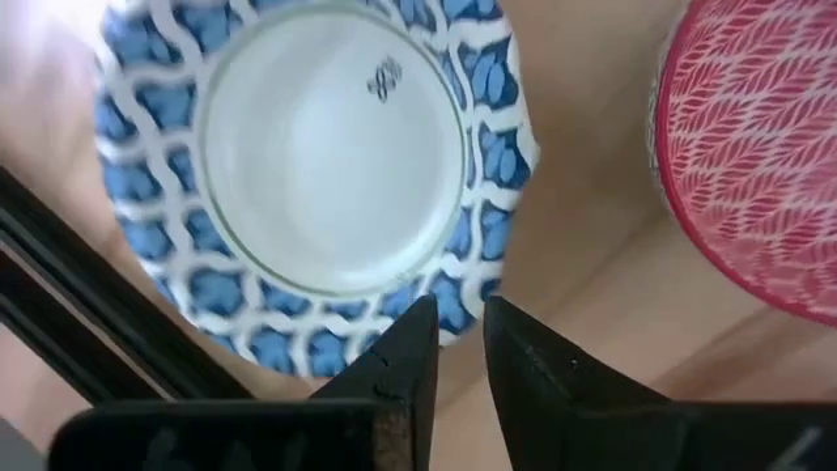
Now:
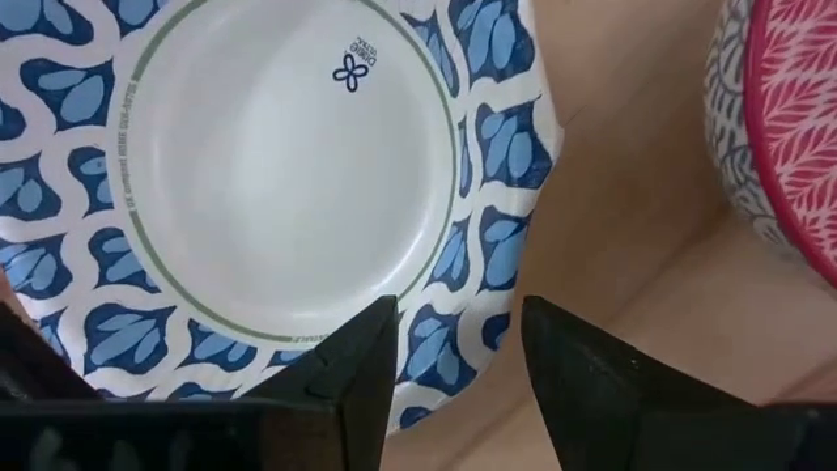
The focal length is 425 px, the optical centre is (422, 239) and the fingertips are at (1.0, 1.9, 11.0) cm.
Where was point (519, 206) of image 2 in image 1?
[506, 203]
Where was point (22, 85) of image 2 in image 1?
[135, 101]
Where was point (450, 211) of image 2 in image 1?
[460, 197]
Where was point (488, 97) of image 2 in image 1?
[486, 119]
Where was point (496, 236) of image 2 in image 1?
[490, 222]
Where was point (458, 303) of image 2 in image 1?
[463, 269]
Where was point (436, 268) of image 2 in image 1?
[447, 242]
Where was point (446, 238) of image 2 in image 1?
[456, 219]
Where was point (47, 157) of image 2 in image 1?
[153, 156]
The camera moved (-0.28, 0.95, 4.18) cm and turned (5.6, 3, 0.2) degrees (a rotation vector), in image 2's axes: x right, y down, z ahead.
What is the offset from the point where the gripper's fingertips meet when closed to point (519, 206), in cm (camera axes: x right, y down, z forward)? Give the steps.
In image 1: (506, 203)
Lens distortion: small
With the camera's turn undone = (506, 203) rotated by (-5.6, -3, -0.2) degrees = (483, 245)
Disparity in y = 245 - 206 = 39 px
Pixels from centre = 245 - 239 = 6 px
Depth = (focal length * move down - pixels from centre * move ahead) / disparity = (425 * 0.95 - 6 * 4.18) / 39 = (403.75 - 25.08) / 39 = 378.67 / 39 = 9.7 cm
Right of the camera = (x - centre x) * depth / focal length = (519 - 422) * 9.7 / 425 = 2.2 cm
Down from the camera = (y - centre y) * depth / focal length = (206 - 239) * 9.7 / 425 = -0.8 cm
From the fingertips = (right, down, depth) - fingertips = (2.2, -0.8, 9.7) - (1.0, 1.9, 11.0) = (1.2, -2.7, -1.3) cm
Would closing now pinch that exact spot? no
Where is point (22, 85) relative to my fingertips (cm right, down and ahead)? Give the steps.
In image 1: (135, 101)
Lens distortion: small
With the camera's turn undone = (135, 101) rotated by (-5.6, -3, -0.2) degrees = (109, 142)
Disparity in x = 109 - 22 = 87 px
Pixels from centre = 109 - 422 = -313 px
Depth = (focal length * move right - pixels from centre * move ahead) / disparity = (425 * (-0.28) - (-313) * 4.18) / 87 = (-119 - (-1308.34)) / 87 = 1189.34 / 87 = 13.7 cm
Right of the camera = (x - centre x) * depth / focal length = (22 - 422) * 13.7 / 425 = -12.9 cm
Down from the camera = (y - centre y) * depth / focal length = (85 - 239) * 13.7 / 425 = -5.0 cm
From the fingertips = (right, down, depth) - fingertips = (-12.9, -5.0, 13.7) - (1.0, 1.9, 11.0) = (-13.9, -6.9, 2.7) cm
Would closing now pinch that exact spot? no
